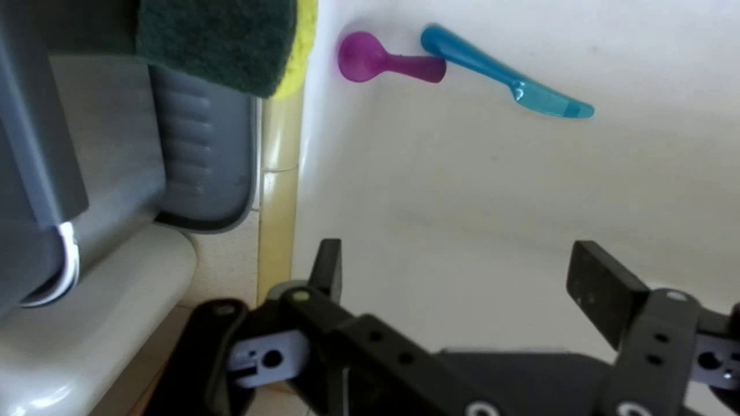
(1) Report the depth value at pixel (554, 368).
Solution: 9.0 centimeters
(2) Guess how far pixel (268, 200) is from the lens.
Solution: 28.6 centimeters
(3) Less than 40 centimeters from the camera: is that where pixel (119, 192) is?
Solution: yes
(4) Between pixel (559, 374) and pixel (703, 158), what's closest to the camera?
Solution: pixel (559, 374)
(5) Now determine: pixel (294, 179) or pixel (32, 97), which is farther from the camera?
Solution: pixel (294, 179)
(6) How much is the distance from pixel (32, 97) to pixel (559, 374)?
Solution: 17.0 centimeters
